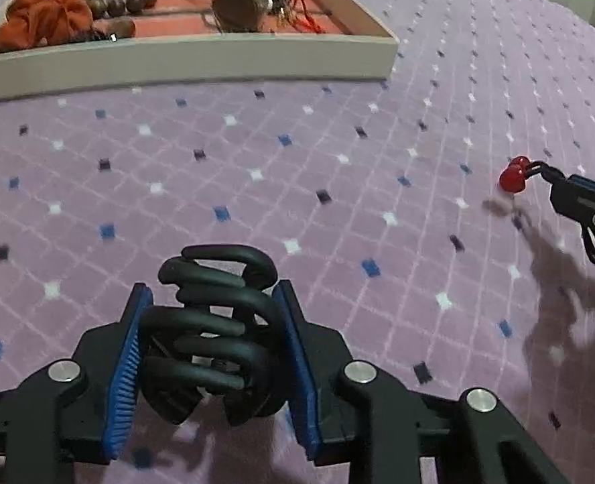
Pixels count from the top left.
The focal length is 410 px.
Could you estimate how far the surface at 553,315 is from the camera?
18 centimetres

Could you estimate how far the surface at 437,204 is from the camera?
22 centimetres

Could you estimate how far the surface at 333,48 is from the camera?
28 centimetres

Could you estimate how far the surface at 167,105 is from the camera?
25 centimetres

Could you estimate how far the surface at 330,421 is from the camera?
7 centimetres

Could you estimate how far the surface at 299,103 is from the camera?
27 centimetres

